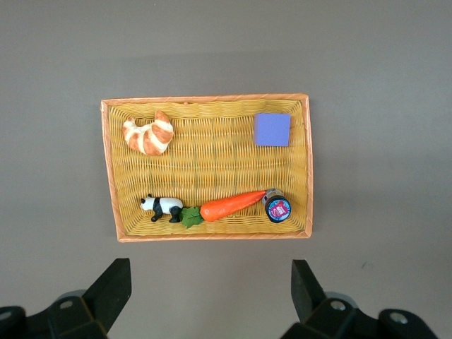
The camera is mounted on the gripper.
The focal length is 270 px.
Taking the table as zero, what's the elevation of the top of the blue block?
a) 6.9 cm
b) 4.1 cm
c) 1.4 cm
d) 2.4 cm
a) 6.9 cm
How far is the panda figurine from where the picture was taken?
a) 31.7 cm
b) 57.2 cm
b) 57.2 cm
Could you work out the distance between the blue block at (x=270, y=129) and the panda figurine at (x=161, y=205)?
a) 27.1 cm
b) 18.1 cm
a) 27.1 cm
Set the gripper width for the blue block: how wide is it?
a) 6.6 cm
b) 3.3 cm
a) 6.6 cm
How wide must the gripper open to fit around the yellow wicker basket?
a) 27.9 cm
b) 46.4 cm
a) 27.9 cm
